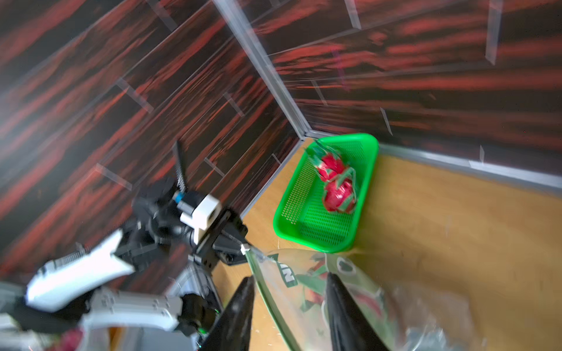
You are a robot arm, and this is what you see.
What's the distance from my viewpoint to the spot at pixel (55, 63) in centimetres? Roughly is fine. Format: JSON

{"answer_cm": 51}

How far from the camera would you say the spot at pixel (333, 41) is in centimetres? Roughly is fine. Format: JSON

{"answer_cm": 51}

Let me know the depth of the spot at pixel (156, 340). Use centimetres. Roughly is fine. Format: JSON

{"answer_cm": 72}

